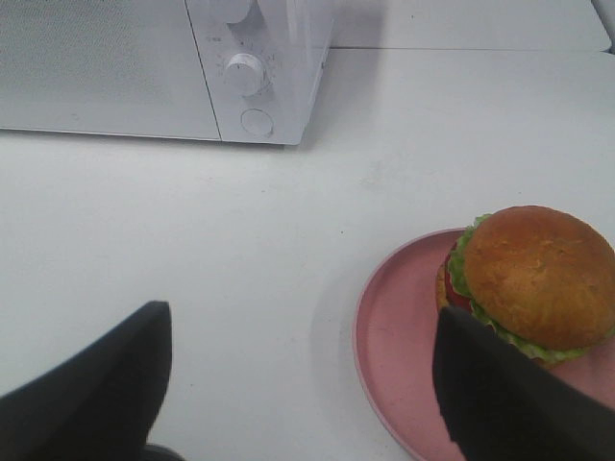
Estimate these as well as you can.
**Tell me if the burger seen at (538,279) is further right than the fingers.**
Yes

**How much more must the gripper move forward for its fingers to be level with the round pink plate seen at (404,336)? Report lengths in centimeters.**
21.6

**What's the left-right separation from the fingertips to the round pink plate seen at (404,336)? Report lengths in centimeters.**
right 8.0

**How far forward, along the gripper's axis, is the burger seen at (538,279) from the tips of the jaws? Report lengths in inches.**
6.3

